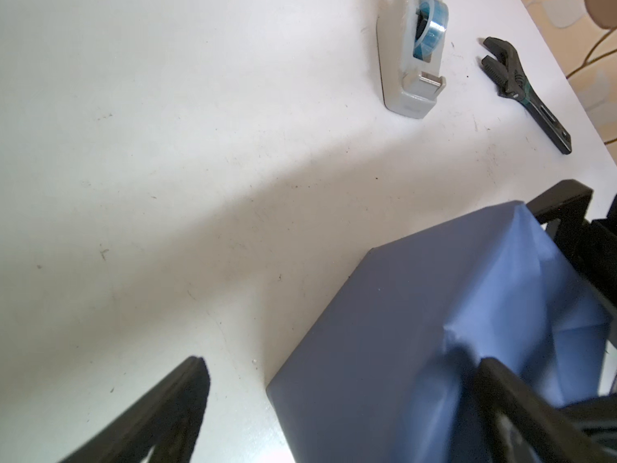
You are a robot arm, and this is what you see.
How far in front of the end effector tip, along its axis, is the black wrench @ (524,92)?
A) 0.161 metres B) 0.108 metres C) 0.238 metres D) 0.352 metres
D

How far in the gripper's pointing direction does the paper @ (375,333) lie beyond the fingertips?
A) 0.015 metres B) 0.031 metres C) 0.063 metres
B

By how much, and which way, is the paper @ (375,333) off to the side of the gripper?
0.017 metres to the right

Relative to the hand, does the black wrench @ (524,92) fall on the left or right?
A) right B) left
A

